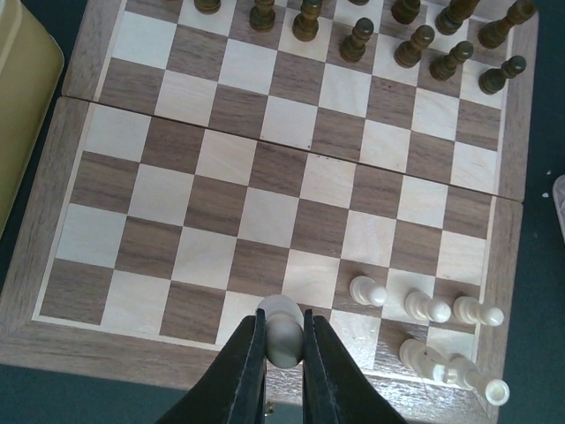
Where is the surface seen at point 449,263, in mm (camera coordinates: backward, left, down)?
(-212, -102, 30)

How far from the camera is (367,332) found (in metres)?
0.201

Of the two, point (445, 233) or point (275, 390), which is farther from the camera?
point (445, 233)

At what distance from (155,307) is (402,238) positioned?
0.147 m

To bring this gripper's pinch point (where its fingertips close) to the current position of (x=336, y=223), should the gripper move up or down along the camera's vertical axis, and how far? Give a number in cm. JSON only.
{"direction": "up", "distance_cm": 2.8}

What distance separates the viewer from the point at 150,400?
0.668 ft

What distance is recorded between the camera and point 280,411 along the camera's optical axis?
0.211 meters

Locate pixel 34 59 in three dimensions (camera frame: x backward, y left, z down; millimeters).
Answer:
(-188, 136, -85)

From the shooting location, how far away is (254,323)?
8.4 cm

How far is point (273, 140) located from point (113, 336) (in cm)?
13.8

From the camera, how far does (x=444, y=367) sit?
16.7 centimetres

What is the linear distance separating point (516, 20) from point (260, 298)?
228 millimetres

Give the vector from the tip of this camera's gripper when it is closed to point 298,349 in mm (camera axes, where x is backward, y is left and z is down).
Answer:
(3, -3, 3)

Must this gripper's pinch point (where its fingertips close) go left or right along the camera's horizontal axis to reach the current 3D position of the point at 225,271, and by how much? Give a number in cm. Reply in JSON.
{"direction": "left", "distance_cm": 3.3}

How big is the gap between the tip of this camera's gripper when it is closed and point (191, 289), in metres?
0.108

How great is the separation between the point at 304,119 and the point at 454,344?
0.535 ft

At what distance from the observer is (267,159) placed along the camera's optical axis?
0.202 meters

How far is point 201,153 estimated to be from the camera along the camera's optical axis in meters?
0.197

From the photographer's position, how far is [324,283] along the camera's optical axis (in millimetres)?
200

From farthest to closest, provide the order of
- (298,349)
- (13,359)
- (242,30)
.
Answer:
(242,30), (13,359), (298,349)

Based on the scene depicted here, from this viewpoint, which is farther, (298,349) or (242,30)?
(242,30)

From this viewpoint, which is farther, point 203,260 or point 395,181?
point 395,181

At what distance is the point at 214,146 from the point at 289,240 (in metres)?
0.069

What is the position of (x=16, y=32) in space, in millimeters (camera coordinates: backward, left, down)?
(-170, 132, -90)

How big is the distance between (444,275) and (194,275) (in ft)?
0.489

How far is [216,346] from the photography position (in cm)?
18.9

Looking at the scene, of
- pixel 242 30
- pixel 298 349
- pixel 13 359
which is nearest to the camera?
pixel 298 349
